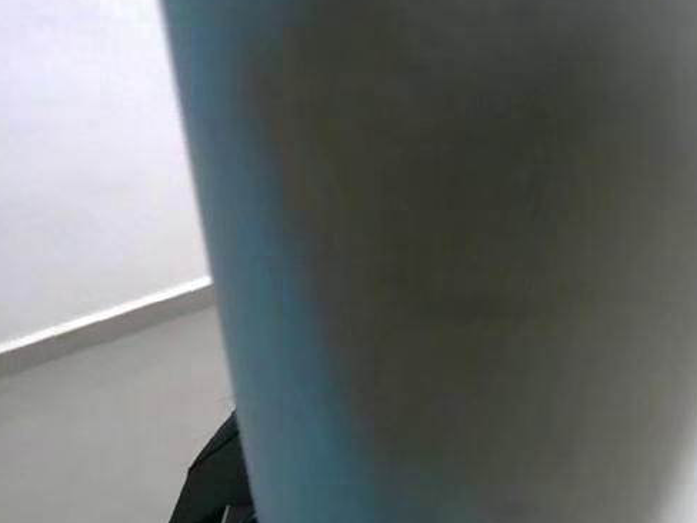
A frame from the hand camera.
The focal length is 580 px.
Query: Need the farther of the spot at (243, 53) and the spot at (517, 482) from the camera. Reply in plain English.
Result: Depth comparison of the spot at (243, 53) and the spot at (517, 482): the farther is the spot at (243, 53).
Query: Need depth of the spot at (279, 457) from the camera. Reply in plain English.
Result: The distance from the camera to the spot at (279, 457) is 6.2 cm.
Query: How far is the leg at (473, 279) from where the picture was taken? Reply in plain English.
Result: The camera depth at the leg at (473, 279) is 4.9 cm.
